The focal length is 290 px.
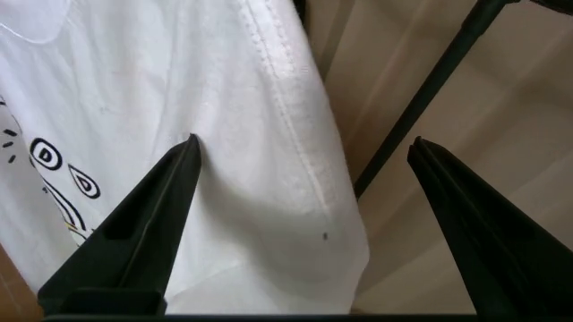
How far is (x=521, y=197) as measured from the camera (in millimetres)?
560

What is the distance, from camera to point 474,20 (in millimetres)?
267
